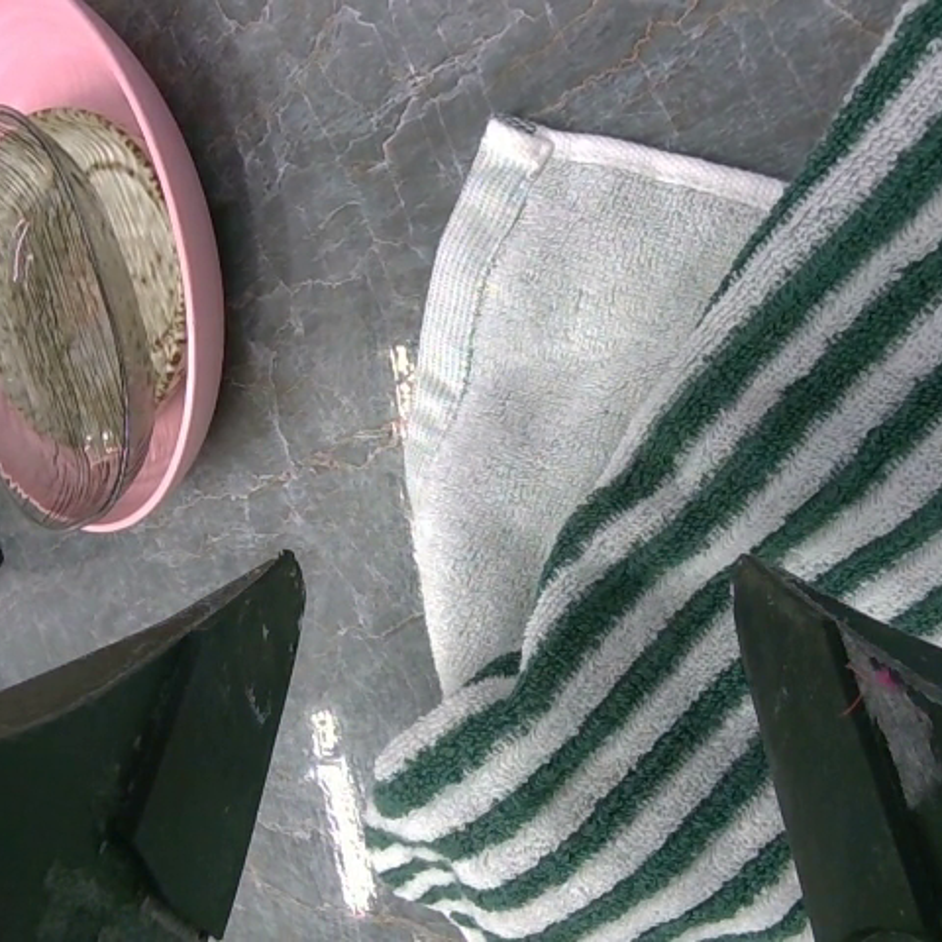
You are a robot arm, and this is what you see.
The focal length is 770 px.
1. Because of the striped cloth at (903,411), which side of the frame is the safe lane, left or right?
left
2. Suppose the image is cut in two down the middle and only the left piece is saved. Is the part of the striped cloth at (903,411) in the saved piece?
no
